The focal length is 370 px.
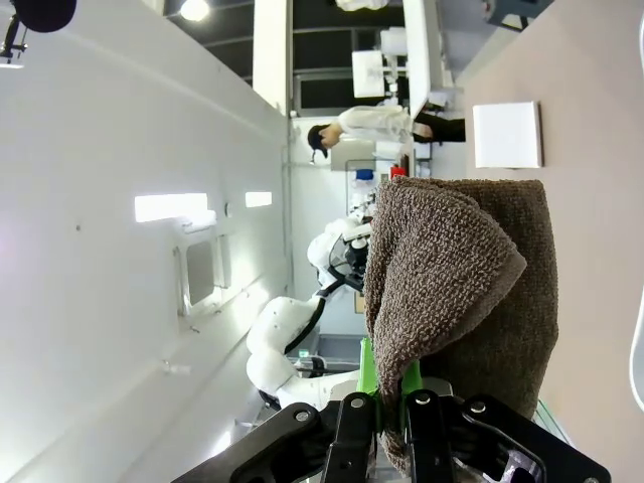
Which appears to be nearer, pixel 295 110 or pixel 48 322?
pixel 48 322

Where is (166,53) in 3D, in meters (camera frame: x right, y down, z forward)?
(-1.158, -1.535, 2.390)

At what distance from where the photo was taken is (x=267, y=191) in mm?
4957

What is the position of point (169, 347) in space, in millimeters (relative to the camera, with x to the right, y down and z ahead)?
(-1097, 710, 2536)

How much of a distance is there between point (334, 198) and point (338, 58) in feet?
8.416

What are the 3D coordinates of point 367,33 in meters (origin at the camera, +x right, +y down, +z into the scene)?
(0.910, -3.880, 5.685)

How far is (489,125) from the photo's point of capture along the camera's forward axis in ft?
1.716

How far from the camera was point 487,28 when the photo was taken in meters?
2.281

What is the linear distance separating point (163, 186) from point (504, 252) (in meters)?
2.729

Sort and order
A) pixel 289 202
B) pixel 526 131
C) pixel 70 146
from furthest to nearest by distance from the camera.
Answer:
1. pixel 289 202
2. pixel 70 146
3. pixel 526 131

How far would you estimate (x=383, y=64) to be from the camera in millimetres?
4469

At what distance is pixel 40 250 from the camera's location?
1.396 metres

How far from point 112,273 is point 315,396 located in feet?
5.431

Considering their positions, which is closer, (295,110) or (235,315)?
(235,315)

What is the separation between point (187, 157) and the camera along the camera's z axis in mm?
2853

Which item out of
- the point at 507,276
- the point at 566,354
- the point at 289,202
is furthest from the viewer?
the point at 289,202

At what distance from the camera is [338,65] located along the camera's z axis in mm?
5906

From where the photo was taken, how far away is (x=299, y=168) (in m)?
5.842

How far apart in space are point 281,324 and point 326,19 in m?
6.477

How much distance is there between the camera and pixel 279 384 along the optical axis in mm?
875

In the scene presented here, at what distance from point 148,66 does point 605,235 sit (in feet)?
8.945

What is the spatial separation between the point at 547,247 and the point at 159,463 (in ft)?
9.175

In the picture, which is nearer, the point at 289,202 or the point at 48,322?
the point at 48,322
